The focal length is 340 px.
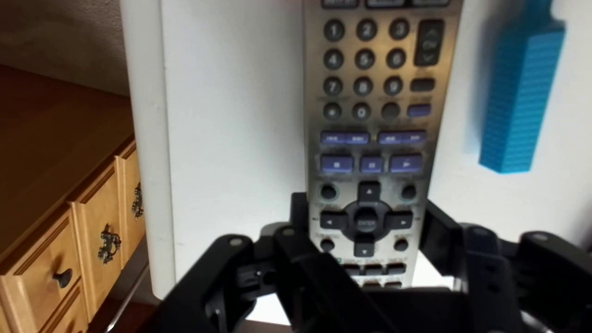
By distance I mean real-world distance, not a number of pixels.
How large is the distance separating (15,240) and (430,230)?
1.822 ft

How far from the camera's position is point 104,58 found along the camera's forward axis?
83.6cm

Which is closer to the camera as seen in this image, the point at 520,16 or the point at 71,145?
the point at 520,16

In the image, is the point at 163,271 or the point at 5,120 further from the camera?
the point at 5,120

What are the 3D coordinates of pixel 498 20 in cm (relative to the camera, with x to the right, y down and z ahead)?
(7.8, -5.8, 13.2)

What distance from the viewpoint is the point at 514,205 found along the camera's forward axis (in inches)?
7.16

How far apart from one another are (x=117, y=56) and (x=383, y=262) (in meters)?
0.89

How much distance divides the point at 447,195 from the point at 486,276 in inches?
3.66

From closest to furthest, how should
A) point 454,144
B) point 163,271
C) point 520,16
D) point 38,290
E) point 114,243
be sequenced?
1. point 520,16
2. point 454,144
3. point 163,271
4. point 38,290
5. point 114,243

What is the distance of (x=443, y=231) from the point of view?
0.431ft

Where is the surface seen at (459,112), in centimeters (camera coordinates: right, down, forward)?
(7.3, -2.5, 15.4)

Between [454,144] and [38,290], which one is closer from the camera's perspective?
[454,144]

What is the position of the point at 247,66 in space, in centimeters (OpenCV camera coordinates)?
(-2.2, -4.4, 14.7)

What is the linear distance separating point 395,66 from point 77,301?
2.478 feet

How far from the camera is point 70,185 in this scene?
578 millimetres

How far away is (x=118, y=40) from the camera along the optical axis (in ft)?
2.66

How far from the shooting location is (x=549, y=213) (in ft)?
0.60

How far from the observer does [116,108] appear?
2.698 ft

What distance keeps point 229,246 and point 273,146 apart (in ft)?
0.22

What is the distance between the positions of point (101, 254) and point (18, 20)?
1.946ft

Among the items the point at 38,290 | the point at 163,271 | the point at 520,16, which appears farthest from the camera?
the point at 38,290

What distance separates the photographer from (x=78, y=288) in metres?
0.64

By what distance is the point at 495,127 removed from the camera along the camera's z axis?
146mm
